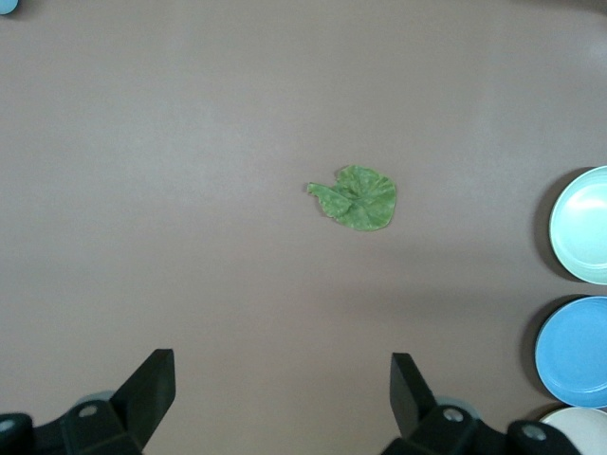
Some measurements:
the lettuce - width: 10.2 cm
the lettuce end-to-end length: 15.0 cm
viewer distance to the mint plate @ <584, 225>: 61.0 cm
